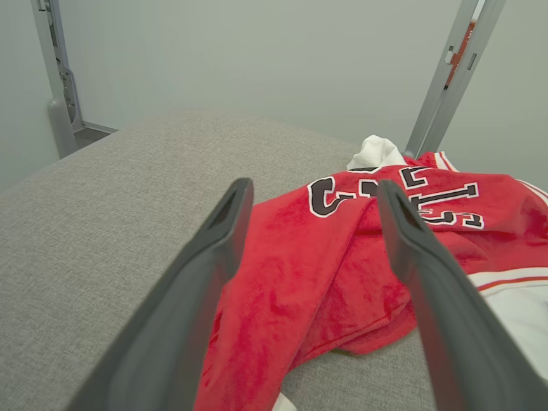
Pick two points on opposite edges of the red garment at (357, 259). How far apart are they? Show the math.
True size ~ 13.0 cm
Endpoints: (325, 178), (391, 342)
Size in the image = sqrt((391 - 325)**2 + (342 - 178)**2) = 177 px
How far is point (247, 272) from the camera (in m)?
0.187
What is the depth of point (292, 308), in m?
0.171
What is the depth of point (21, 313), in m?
0.191
